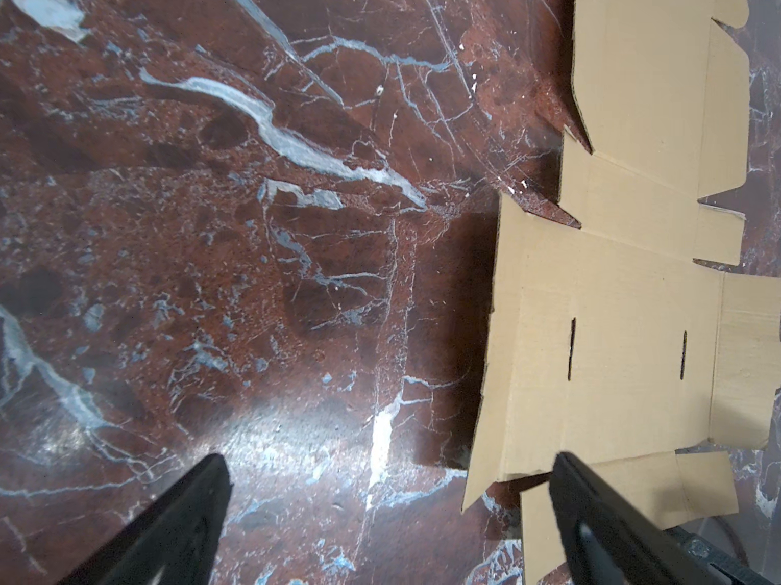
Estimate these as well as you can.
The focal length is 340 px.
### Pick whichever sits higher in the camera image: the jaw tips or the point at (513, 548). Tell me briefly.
In the camera image, the jaw tips appear higher than the point at (513, 548).

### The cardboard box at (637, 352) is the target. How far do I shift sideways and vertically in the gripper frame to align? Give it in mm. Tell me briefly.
Shift 186 mm right and 75 mm down.

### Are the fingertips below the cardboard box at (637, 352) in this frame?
Yes.

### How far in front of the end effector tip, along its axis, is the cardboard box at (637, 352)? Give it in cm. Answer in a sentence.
Only counting the approach direction, the cardboard box at (637, 352) is forward of the fingertip plane by 14.3 cm.

